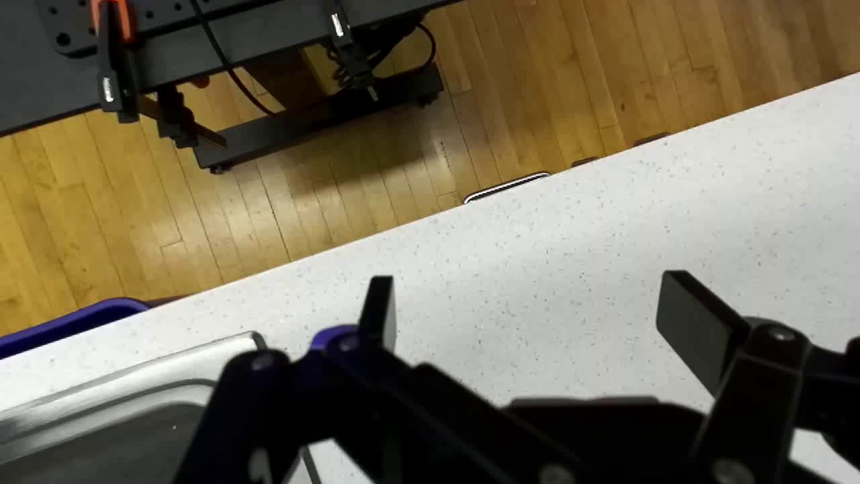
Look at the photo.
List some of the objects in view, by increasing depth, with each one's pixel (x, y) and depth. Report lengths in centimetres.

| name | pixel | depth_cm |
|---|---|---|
| black clamp | [117, 91] | 41.3 |
| stainless steel sink | [136, 424] | 41.4 |
| black metal table | [39, 85] | 42.3 |

